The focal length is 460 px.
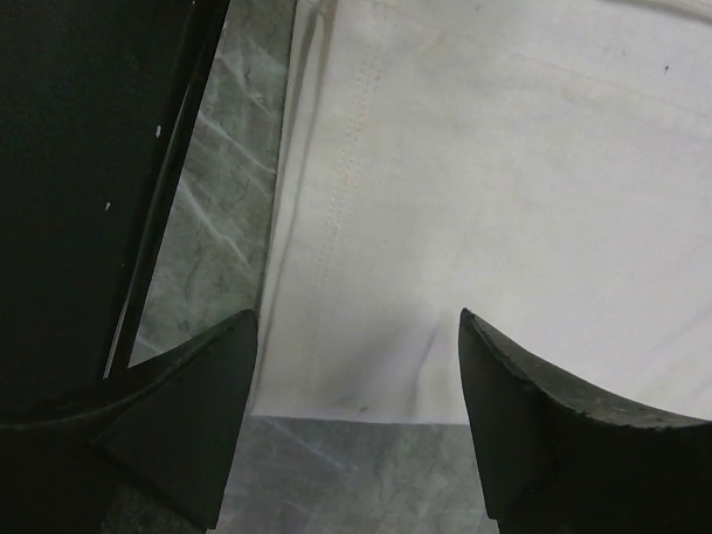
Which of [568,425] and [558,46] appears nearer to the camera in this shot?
[568,425]

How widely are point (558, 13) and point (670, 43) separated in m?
0.05

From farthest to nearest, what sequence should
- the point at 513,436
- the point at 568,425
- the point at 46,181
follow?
the point at 46,181
the point at 513,436
the point at 568,425

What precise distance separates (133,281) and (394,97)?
0.10 meters

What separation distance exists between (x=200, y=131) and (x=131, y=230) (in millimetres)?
37

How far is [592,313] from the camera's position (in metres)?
0.18

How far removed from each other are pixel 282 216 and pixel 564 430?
0.355 ft

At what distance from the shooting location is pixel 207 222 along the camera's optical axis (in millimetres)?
147

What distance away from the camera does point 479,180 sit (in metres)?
0.16

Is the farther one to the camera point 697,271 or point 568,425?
point 697,271

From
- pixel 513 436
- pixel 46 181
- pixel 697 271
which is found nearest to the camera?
pixel 513 436

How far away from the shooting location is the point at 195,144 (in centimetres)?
14.0

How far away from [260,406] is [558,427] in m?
0.12

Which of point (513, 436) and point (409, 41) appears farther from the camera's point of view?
point (409, 41)

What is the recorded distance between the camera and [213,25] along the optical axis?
13.2 centimetres

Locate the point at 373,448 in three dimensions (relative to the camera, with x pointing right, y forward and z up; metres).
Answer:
(0.007, 0.183, -0.072)

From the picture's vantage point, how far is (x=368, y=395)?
0.17 m

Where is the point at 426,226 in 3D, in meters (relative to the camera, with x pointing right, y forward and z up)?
(0.025, 0.160, 0.014)

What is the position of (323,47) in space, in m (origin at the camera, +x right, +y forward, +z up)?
(-0.010, 0.138, 0.066)

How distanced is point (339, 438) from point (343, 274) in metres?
0.07

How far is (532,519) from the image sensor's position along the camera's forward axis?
0.08 m

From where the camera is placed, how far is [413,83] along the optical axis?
14.6 centimetres

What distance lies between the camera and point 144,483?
79mm
